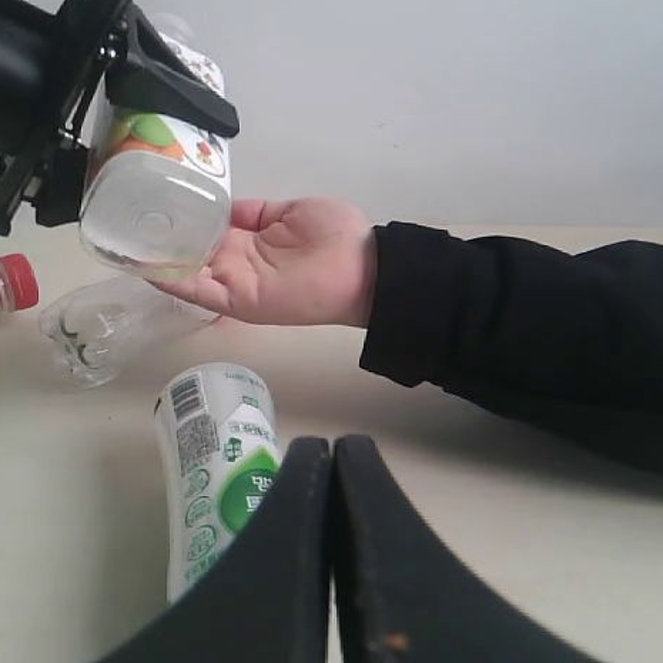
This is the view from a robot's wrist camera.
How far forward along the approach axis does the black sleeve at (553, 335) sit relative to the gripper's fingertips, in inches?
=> Approx. 8.1 in
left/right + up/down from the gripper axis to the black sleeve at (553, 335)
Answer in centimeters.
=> 11.1 cm right / 6.2 cm down
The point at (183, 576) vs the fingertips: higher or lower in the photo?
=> Lower
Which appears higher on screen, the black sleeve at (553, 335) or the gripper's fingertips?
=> The black sleeve at (553, 335)
